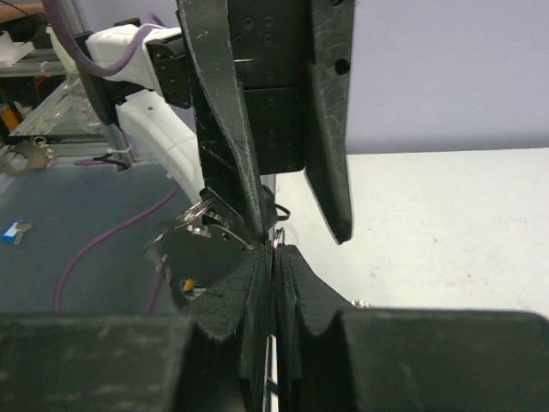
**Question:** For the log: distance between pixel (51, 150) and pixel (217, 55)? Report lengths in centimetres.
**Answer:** 76.5 cm

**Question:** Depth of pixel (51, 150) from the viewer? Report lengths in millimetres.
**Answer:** 787 mm

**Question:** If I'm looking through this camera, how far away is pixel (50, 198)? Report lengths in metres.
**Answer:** 0.681 m

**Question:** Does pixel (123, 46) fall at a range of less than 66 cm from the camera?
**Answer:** Yes

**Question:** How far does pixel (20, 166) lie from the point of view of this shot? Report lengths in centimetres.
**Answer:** 75.4 cm

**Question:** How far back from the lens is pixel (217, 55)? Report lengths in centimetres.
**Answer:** 16.5 cm

